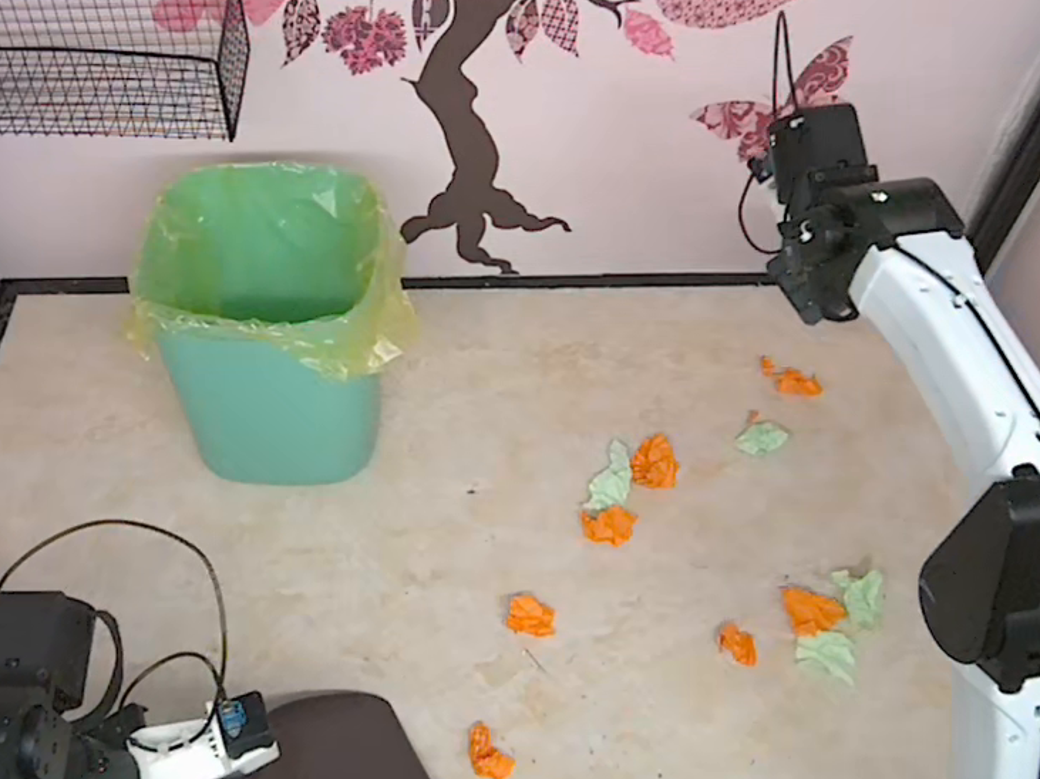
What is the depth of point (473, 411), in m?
1.12
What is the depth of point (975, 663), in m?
0.58
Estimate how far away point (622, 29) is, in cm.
104.1
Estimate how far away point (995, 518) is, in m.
0.54
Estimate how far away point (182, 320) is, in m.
0.84
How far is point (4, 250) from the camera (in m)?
1.27
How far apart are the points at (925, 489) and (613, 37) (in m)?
0.56
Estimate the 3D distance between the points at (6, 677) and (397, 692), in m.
0.41
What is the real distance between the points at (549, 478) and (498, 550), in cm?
9.8
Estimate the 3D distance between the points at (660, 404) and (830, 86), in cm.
38.4
